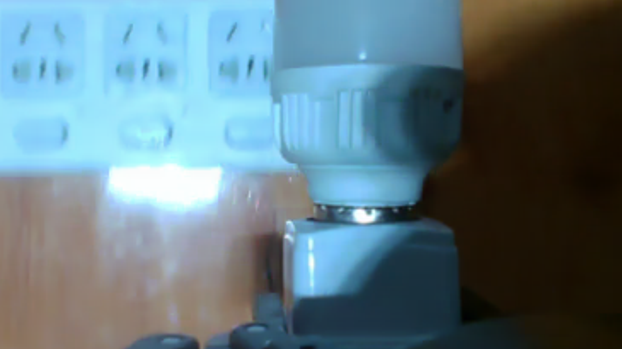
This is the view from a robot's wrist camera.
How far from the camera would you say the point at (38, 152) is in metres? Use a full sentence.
In camera coordinates, the point at (38, 152) has a depth of 0.30 m.
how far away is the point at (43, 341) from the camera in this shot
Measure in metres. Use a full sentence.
From the lens, the point at (43, 341) is about 0.33 m away.
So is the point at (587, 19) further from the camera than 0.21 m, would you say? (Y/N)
Y
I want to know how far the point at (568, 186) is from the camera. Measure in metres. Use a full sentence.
The distance from the camera to the point at (568, 186) is 0.34 m.
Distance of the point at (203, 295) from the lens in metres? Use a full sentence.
The z-distance from the camera to the point at (203, 295) is 0.34 m.
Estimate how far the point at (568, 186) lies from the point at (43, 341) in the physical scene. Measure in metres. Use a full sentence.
Measured point to point, the point at (43, 341) and the point at (568, 186) are 0.24 m apart.
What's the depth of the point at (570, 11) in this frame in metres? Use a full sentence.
The point at (570, 11) is at a depth of 0.34 m.
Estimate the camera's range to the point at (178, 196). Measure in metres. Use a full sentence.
Looking through the camera, the point at (178, 196) is about 0.33 m away.
